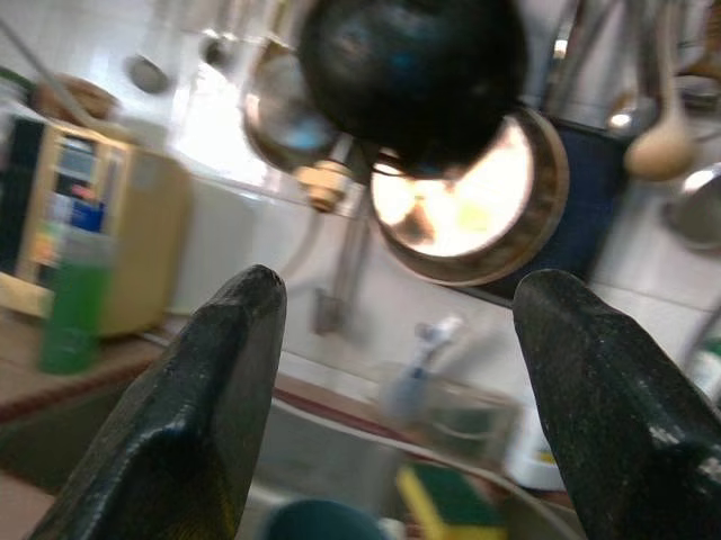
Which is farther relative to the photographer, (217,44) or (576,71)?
(217,44)

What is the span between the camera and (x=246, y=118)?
0.616 metres

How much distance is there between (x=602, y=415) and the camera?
0.068 meters

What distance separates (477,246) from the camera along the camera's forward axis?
583mm

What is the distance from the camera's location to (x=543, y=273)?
0.099 metres

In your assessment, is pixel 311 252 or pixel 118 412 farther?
pixel 311 252

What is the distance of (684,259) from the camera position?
0.617 metres

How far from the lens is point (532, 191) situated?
55.9 centimetres

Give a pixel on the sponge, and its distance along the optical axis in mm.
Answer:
(445, 502), 439 mm

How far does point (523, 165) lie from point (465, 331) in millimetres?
252

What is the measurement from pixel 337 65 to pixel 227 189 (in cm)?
31.7

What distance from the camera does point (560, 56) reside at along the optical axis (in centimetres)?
62.3

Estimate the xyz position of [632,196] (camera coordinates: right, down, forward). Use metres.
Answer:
(0.377, -0.098, 0.623)

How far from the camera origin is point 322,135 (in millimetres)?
603

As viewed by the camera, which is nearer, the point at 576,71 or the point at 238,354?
the point at 238,354

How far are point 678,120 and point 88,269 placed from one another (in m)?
0.732

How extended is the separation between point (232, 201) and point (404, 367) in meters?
0.390

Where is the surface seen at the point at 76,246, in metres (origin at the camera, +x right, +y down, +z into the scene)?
(-0.327, -0.023, 0.517)
